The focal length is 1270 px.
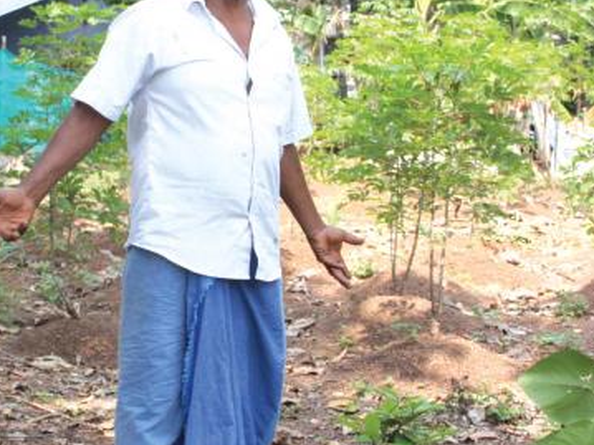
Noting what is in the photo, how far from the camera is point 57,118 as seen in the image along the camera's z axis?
23.2ft

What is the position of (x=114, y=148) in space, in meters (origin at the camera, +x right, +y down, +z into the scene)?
(-0.94, -0.38, 6.51)

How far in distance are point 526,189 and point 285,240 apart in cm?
512

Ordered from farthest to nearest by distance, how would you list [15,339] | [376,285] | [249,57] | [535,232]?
[535,232]
[376,285]
[15,339]
[249,57]

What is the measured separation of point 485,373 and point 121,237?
2.06 metres

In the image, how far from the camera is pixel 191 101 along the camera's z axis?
320 centimetres

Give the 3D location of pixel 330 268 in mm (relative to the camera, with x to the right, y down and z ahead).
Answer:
(98, 139, 3795)

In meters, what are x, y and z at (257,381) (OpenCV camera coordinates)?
(-0.11, 0.43, 3.44)

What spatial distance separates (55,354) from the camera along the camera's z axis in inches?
238

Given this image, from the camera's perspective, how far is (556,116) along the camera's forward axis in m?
13.4

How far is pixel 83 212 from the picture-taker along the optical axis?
6.49 meters

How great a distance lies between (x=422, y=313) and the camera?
6.90m

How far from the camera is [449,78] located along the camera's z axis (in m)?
6.67

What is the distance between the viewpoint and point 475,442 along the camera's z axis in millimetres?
5028

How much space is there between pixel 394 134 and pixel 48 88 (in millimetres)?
1849

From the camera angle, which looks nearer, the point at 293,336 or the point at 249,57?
the point at 249,57

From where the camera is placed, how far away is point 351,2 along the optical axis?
25.6 meters

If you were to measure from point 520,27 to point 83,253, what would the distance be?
10463 mm

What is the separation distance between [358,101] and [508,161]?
3.27 feet

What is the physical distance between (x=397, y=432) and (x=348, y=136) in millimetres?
3779

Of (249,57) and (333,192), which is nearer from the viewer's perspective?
(249,57)

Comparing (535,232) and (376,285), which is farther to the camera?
(535,232)

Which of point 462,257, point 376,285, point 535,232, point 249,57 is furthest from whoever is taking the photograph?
point 535,232
